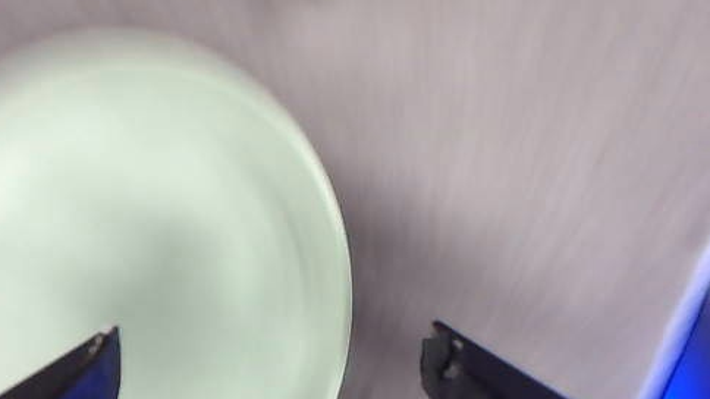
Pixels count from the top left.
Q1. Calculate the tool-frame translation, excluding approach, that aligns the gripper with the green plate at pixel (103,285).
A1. left by 7.3 cm, down by 5.7 cm

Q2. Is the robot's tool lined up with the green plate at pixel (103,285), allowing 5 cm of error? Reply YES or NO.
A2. NO

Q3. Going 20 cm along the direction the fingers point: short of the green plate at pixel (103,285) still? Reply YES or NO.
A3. NO

